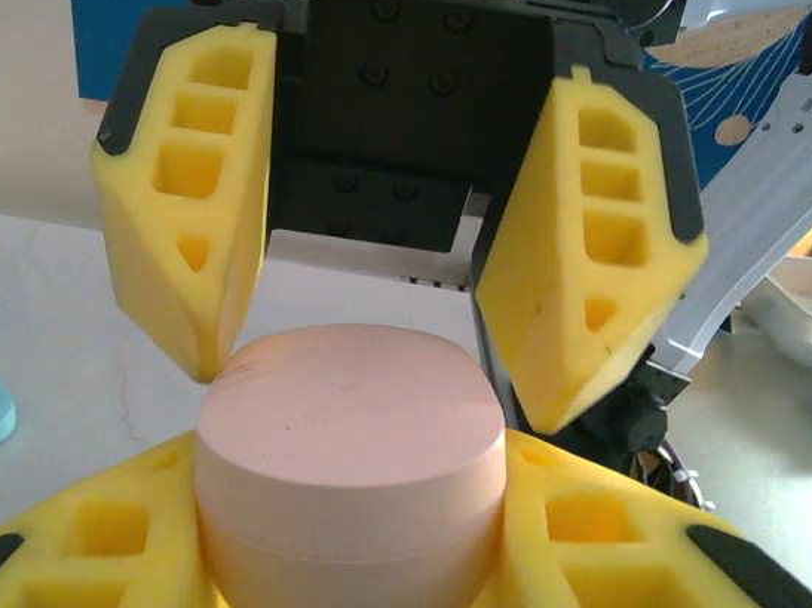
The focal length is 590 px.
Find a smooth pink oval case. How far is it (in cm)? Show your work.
Pixel: (343, 445)
Edges: (195, 466), (505, 466)
Size in pixels = 505 - 195 = 310 px
Actual size: about 3.8 cm
Distance from the camera = focal length * actual size / size in pixels = 590 * 3.8 / 310 = 7.2 cm
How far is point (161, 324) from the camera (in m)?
0.091
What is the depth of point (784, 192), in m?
0.339
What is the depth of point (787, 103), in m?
0.343
